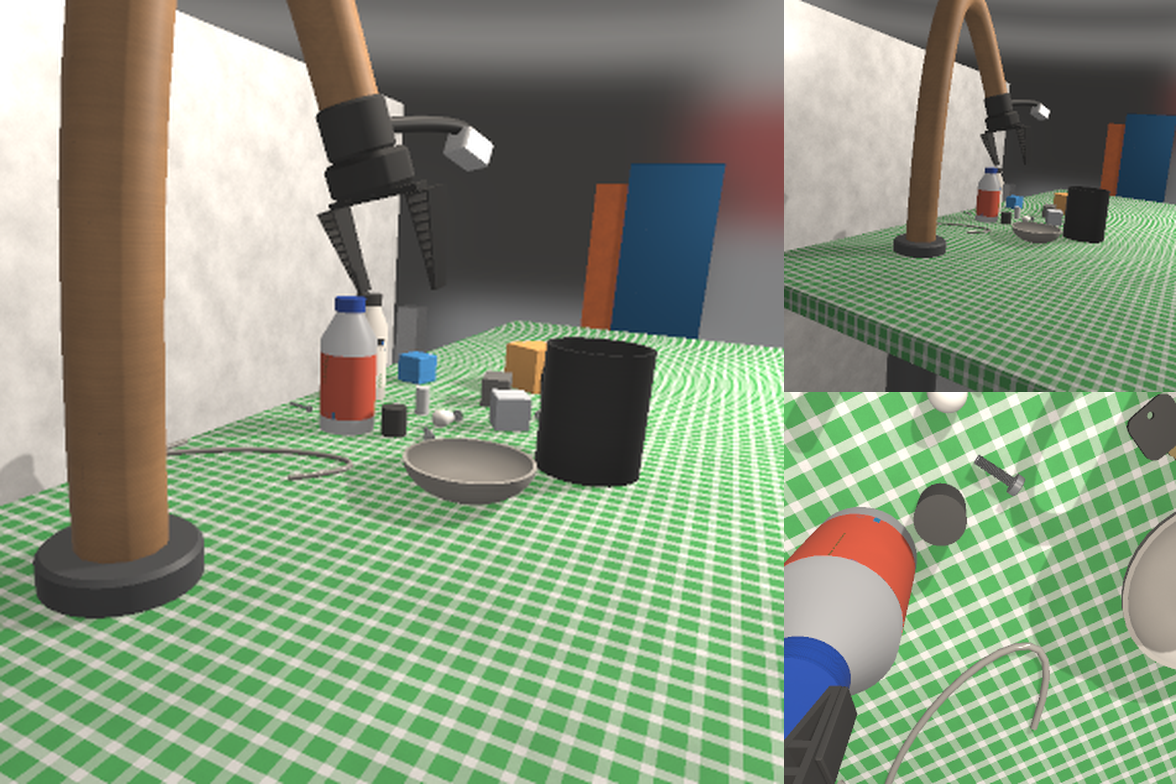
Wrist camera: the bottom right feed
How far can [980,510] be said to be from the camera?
0.873ft

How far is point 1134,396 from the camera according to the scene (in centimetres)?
24.6

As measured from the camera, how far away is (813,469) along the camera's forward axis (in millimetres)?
255

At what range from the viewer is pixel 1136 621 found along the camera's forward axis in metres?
0.28

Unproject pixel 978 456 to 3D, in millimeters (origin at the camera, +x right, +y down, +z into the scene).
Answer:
(0, -66, 247)

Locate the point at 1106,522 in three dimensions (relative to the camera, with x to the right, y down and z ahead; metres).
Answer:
(0.072, -0.037, 0.272)

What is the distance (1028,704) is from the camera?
1.042 feet

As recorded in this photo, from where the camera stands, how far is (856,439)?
0.25 meters

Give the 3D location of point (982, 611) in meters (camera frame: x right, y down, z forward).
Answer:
(0.002, 0.014, 0.290)

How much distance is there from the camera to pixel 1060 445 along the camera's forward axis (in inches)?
10.02

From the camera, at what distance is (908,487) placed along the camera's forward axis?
260 millimetres

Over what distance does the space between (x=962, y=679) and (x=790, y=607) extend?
0.15 meters

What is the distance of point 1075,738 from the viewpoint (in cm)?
33.1
